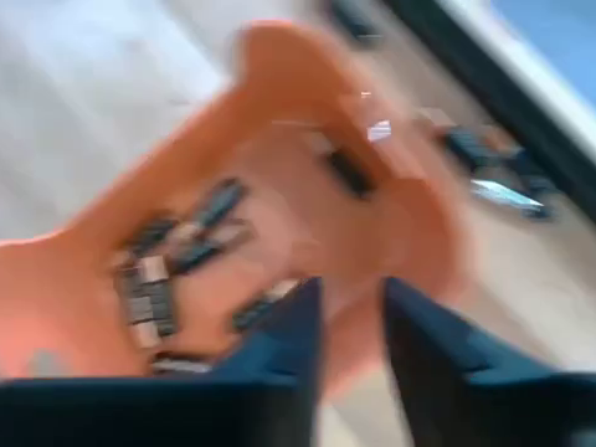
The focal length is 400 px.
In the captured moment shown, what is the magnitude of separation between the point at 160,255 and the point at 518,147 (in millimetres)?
219

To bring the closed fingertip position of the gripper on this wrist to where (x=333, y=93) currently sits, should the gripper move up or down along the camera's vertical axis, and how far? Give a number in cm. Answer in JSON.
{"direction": "up", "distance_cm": 8.1}

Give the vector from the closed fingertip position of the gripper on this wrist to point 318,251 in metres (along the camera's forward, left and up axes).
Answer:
(0.130, 0.004, 0.002)

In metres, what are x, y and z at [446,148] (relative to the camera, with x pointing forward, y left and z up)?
(0.228, -0.086, 0.043)

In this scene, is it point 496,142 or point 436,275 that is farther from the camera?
point 496,142

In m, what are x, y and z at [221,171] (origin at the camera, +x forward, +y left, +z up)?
(0.248, 0.046, 0.031)

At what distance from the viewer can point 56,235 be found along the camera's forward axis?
0.693 feet

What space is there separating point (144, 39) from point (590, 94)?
270 millimetres

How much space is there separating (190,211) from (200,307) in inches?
2.31

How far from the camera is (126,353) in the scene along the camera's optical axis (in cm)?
25.0

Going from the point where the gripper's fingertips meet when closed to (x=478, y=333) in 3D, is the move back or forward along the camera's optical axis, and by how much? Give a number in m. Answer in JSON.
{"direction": "back", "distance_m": 0.038}

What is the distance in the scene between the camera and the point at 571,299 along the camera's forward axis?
0.710ft

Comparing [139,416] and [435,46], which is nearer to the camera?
[139,416]

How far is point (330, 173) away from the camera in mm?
236

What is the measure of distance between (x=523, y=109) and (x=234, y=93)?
0.155 meters

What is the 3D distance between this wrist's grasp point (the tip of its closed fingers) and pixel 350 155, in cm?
12.9

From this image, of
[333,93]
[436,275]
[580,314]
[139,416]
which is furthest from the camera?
[580,314]

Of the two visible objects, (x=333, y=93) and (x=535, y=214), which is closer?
(x=333, y=93)

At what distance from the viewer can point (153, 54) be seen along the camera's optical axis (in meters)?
0.260

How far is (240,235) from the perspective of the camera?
24.7 cm

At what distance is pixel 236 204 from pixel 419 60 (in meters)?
0.138

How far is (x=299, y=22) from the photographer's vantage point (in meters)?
0.245

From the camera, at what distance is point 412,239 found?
21.9 centimetres

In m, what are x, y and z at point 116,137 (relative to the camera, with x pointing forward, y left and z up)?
(0.263, 0.116, 0.055)

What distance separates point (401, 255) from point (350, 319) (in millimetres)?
46

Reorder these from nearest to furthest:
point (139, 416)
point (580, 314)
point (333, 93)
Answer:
point (139, 416) < point (333, 93) < point (580, 314)

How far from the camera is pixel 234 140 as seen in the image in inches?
9.30
